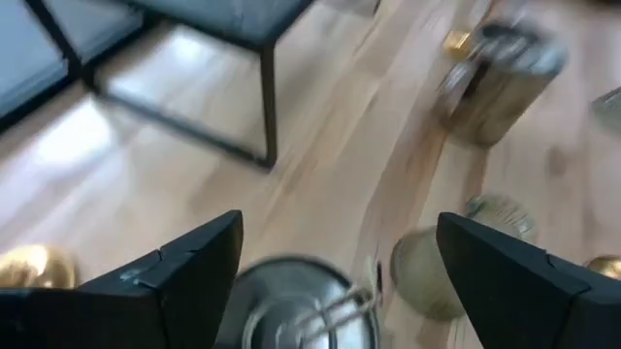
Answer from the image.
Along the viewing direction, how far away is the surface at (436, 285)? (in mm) 215 mm
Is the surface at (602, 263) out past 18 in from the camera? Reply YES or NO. NO
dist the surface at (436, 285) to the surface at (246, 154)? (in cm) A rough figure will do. 19 cm
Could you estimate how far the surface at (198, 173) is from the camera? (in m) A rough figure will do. 0.28 m
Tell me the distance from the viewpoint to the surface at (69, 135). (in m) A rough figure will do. 0.30 m
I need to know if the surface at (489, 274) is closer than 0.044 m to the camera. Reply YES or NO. NO
